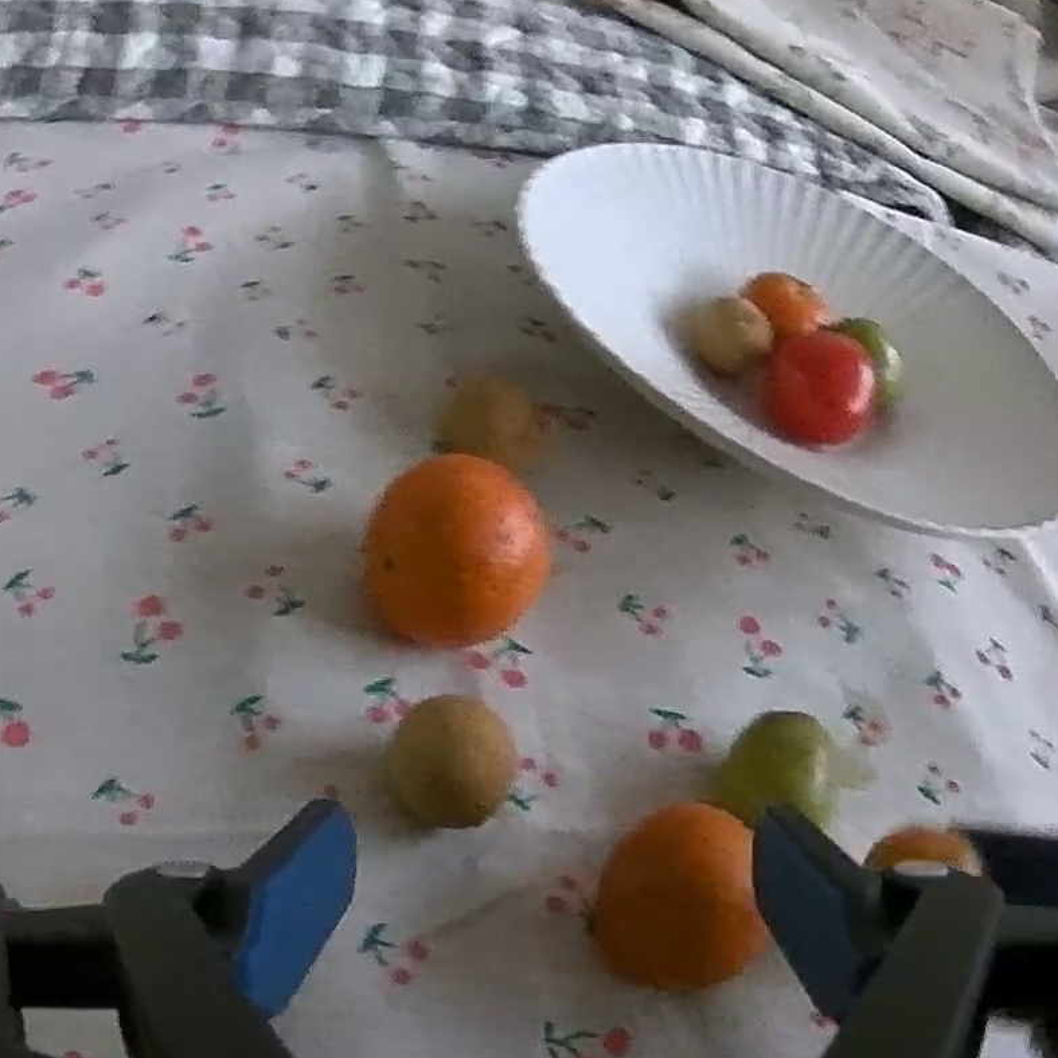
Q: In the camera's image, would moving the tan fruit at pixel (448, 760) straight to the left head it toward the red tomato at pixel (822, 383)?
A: no
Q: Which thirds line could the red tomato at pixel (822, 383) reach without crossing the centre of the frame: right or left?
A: right
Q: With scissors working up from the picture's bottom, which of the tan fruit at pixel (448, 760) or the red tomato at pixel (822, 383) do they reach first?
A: the tan fruit
